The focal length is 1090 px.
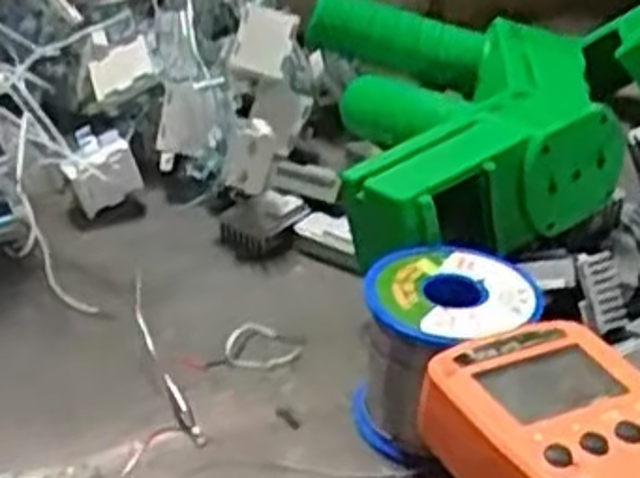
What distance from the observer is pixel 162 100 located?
0.578 metres

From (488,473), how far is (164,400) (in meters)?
0.153

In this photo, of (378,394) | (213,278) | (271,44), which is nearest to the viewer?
(378,394)

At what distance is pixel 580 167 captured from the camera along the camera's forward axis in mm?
491

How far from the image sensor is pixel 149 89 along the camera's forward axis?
58.4 cm

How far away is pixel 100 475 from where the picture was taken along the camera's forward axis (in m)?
0.407

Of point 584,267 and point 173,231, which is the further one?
point 173,231

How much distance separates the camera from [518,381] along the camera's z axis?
1.222 feet

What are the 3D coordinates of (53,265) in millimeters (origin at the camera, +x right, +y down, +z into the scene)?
(-133, 13, 538)

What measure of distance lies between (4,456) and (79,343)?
82 millimetres

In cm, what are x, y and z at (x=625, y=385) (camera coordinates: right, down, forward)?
(10.0, 4.9, 37.2)

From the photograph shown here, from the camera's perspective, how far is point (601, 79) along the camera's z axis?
0.694 m

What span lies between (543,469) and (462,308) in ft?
0.308

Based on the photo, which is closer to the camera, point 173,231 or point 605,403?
point 605,403

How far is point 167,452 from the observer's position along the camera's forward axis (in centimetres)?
42.0

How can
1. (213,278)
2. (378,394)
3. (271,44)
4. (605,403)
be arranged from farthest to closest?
(271,44) > (213,278) > (378,394) > (605,403)

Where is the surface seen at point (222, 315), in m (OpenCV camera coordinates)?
(-0.044, 0.035, 0.497)

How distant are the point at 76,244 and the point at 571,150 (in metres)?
0.245

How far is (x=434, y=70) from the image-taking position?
0.634 meters

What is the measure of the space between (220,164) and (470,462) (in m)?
0.239

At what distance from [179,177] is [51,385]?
180mm

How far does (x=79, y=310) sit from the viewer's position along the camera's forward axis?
50.0 centimetres
